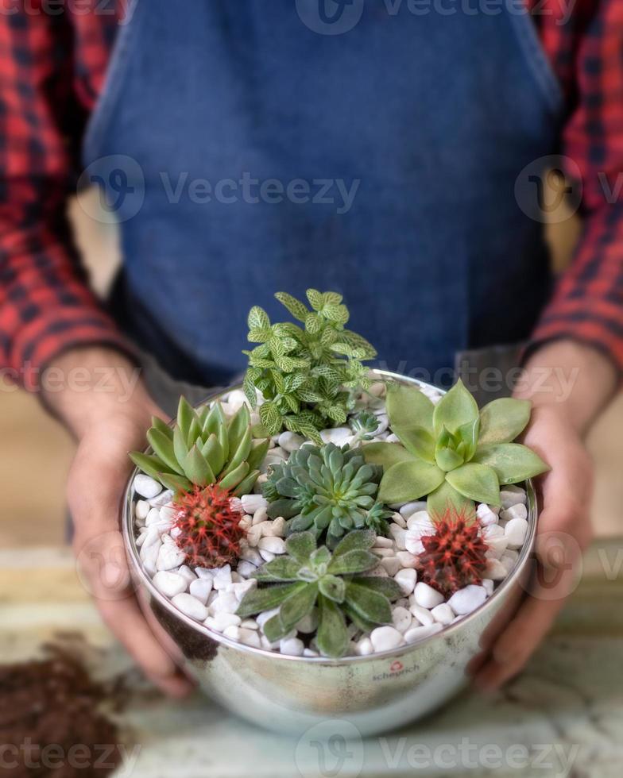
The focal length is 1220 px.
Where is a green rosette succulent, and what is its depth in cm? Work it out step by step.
Pixel: (451, 449)
Opposite edges: (364, 452), (532, 451)
Size in the image = √((532 − 364)² + (452 − 451)²) = 168 px
Real size ≈ 10.0 cm
Distance from the camera = focal length × real size / size in the image = 1220 × 10.0 / 168 = 72.6 cm
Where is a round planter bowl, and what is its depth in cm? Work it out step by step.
Pixel: (328, 678)
Opposite edges: (176, 656), (477, 652)
Size in the image = √((477 − 176)² + (656 − 652)²) = 301 px
Real size ≈ 16.6 cm
Distance from the camera = focal length × real size / size in the image = 1220 × 16.6 / 301 = 67.3 cm
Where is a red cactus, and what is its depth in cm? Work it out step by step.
Pixel: (453, 553)
Opposite edges: (443, 594), (462, 512)
Size in the image = √((462 − 443)² + (594 − 512)²) = 84 px
Real size ≈ 4.6 cm
Distance from the camera = focal length × real size / size in the image = 1220 × 4.6 / 84 = 66.8 cm
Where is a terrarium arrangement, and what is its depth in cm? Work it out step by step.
Pixel: (330, 496)
Opposite edges: (133, 499), (524, 493)
Size in the image = √((524 − 133)² + (499 − 493)²) = 391 px
Real size ≈ 22.6 cm
Distance from the camera = focal length × real size / size in the image = 1220 × 22.6 / 391 = 70.5 cm
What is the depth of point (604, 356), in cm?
93.1
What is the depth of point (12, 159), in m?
0.983
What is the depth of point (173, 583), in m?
0.680
